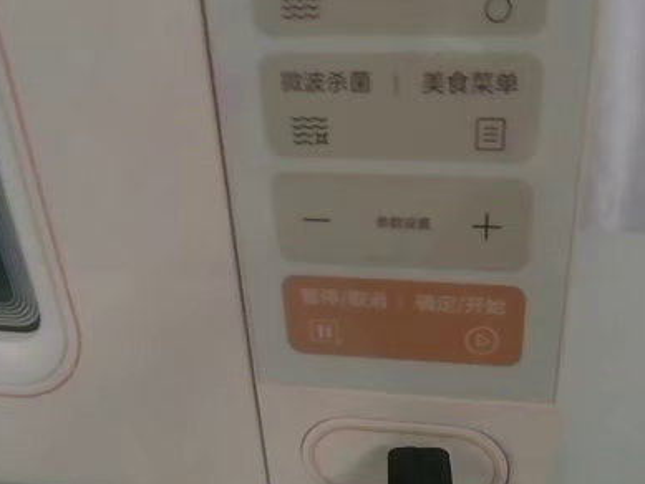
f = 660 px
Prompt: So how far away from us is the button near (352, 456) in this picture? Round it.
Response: Approximately 18 cm.

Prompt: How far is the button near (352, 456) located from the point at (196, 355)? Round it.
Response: It comes to 5 cm.

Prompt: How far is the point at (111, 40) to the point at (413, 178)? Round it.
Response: Close to 7 cm.

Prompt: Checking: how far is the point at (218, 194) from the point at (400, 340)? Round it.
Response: The distance is about 6 cm.

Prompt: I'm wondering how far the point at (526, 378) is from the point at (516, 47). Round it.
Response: I get 8 cm.

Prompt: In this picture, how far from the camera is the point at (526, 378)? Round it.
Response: About 15 cm.

